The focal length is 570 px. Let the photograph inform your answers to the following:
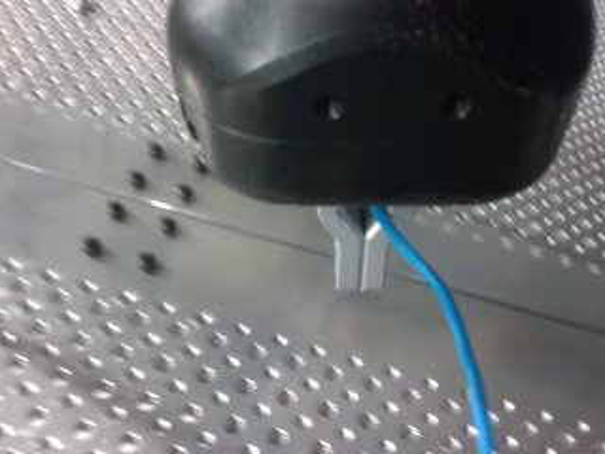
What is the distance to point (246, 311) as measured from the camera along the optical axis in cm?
30.4

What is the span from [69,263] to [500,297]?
0.812ft

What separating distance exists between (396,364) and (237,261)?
0.344ft

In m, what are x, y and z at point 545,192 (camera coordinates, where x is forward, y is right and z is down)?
(0.432, 0.184, -0.026)

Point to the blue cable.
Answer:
(456, 341)

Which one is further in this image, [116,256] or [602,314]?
[602,314]

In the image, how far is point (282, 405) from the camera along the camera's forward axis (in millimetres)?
269

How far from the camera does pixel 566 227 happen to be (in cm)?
40.7

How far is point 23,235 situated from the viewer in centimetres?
31.2

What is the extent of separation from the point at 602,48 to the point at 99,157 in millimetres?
571

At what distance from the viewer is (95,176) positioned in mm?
354

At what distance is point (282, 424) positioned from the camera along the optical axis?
262 millimetres

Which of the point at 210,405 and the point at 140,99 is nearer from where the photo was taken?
the point at 210,405

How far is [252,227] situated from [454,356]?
0.139 meters

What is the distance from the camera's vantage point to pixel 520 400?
298mm

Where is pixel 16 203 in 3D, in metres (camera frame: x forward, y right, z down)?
(0.327, -0.160, -0.013)

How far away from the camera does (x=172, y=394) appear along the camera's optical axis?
26.2 centimetres

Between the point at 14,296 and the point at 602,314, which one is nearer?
the point at 14,296
